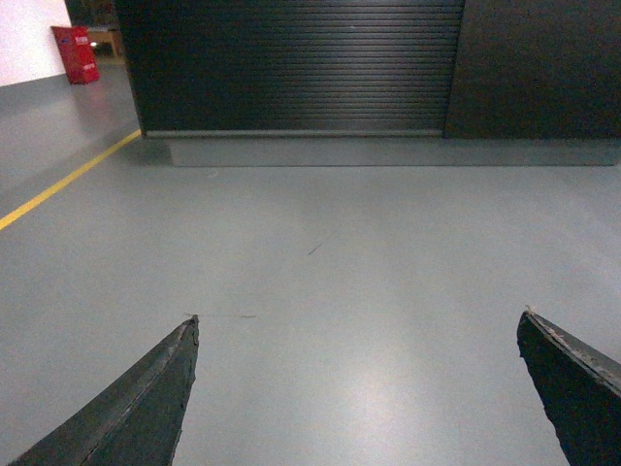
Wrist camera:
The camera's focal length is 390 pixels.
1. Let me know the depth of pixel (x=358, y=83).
about 5.1 ft
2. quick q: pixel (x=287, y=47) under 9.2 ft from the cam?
yes
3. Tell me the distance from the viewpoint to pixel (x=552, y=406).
about 0.3 ft
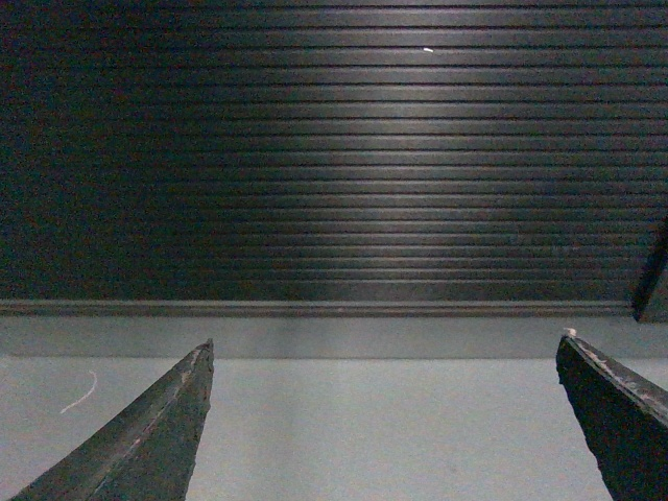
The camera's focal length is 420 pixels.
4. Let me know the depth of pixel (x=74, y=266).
about 2.3 ft
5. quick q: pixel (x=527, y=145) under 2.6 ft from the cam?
yes
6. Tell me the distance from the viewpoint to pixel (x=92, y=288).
about 2.4 ft
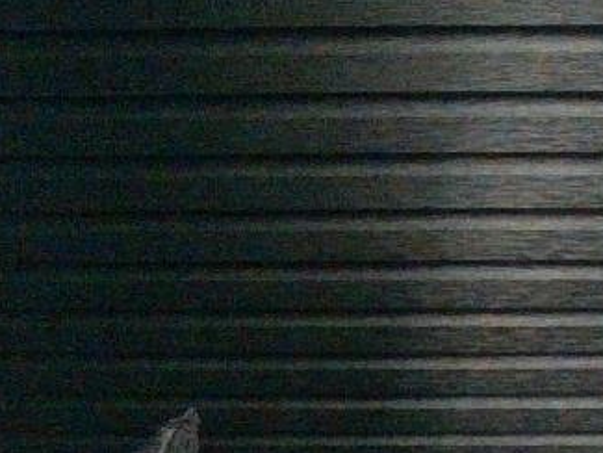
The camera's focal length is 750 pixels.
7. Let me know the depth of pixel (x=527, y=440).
about 1.1 ft
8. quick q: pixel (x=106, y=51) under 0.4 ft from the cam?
no
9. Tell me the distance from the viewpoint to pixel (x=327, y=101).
about 0.9 ft
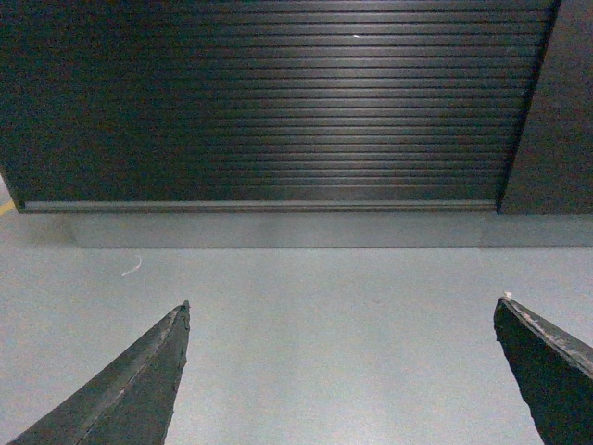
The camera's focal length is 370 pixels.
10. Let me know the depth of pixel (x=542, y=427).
about 0.3 ft
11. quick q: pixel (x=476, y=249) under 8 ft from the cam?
yes
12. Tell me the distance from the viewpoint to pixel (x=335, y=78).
about 2.8 ft
